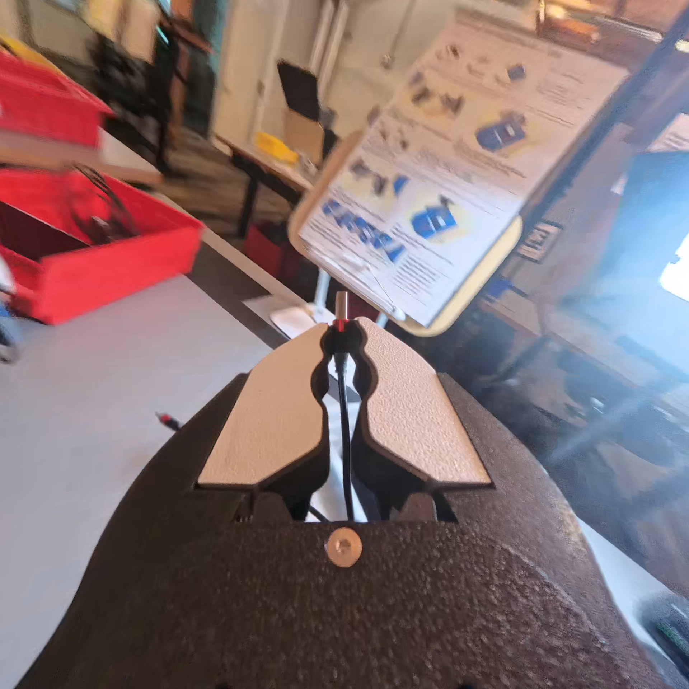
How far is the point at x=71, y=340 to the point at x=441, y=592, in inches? 19.2
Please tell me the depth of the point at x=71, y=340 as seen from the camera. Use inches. 14.5
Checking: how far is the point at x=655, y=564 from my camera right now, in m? 1.577
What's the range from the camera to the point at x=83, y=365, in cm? 34.9
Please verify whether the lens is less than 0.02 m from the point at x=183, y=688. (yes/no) no
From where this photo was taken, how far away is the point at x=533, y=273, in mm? 2392
